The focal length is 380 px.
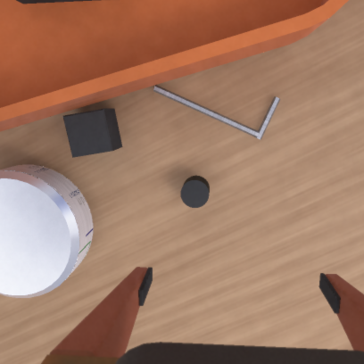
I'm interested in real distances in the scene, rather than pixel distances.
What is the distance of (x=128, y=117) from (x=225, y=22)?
86 millimetres

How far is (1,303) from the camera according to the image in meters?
0.291

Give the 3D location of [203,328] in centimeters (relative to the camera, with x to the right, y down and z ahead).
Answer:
(1.6, 10.8, 28.0)

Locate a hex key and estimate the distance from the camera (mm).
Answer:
(221, 117), 246 mm

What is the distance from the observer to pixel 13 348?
298 millimetres

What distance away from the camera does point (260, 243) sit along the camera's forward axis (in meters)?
0.263

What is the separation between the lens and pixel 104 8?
0.239 metres

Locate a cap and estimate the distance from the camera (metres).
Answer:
[196, 192], 0.243 metres

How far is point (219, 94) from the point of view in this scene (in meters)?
0.247

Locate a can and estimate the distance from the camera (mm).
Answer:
(20, 230), 240 mm

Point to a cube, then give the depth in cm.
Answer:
(93, 132), 23.3 cm

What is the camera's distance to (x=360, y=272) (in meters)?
0.260

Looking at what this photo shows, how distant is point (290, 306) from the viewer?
0.887ft

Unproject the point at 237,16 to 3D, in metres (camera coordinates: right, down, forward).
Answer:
(0.034, -0.101, 0.232)

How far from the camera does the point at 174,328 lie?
11.11 inches
